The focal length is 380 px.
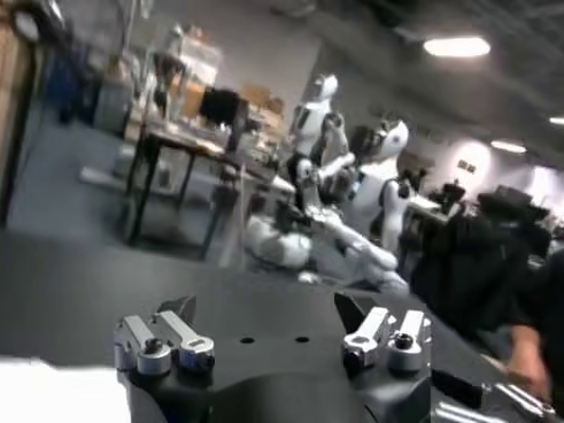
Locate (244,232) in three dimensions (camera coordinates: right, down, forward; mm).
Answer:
(-321, 176, 3133)

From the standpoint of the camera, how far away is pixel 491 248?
2291 millimetres

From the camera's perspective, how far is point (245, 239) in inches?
121.97

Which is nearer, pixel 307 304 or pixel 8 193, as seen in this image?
pixel 307 304

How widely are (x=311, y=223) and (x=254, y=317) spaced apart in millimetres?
1217

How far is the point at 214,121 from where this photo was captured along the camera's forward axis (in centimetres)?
386.4

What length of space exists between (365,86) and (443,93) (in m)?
1.397

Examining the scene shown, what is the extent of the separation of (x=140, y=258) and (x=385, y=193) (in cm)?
151.9

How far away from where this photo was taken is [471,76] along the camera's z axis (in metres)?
6.964

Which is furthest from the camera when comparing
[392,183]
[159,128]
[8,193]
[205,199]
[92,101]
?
[92,101]

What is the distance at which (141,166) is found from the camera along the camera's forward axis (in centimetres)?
371.7

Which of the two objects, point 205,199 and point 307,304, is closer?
point 307,304

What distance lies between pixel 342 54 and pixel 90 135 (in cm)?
487.3

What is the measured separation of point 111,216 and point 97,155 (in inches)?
69.57

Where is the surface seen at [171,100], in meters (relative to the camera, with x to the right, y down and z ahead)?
(-1.172, -1.173, 3.917)

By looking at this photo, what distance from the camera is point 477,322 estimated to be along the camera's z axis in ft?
7.514

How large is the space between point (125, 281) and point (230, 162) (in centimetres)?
120.0

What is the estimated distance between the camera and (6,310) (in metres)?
0.362

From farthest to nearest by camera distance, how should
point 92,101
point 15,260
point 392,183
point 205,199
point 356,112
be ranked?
point 356,112 → point 92,101 → point 205,199 → point 392,183 → point 15,260

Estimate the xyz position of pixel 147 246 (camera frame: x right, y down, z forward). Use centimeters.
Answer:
(-88.9, 23.1, 242.9)

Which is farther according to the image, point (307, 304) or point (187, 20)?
point (187, 20)

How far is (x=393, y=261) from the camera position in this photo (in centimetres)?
184.2

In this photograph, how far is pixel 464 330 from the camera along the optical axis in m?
2.328
